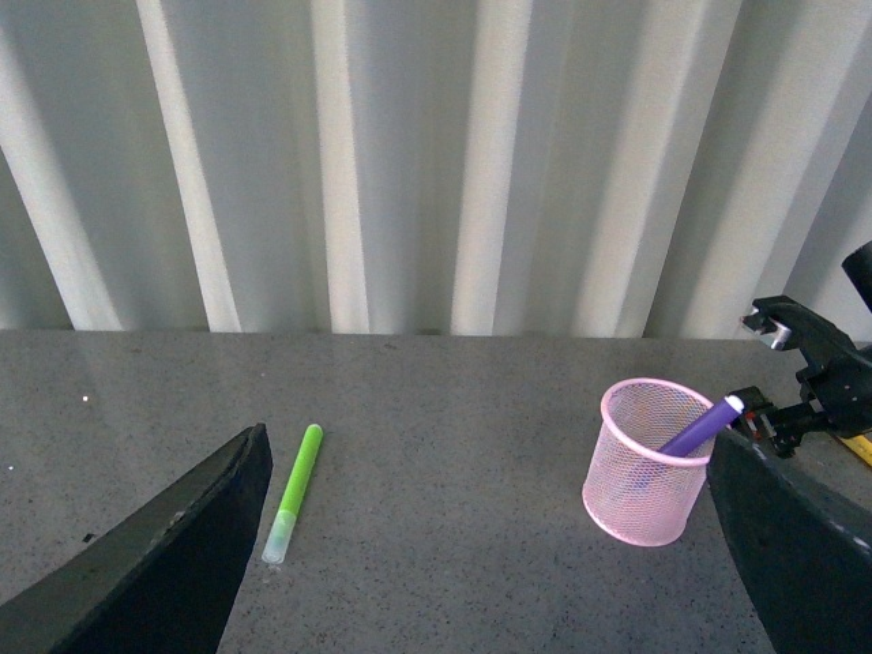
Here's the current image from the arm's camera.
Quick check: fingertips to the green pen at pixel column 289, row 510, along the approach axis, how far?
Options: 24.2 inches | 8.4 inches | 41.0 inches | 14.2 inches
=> 8.4 inches
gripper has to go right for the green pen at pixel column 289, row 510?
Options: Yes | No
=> No
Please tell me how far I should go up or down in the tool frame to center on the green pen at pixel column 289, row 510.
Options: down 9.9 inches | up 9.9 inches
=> down 9.9 inches
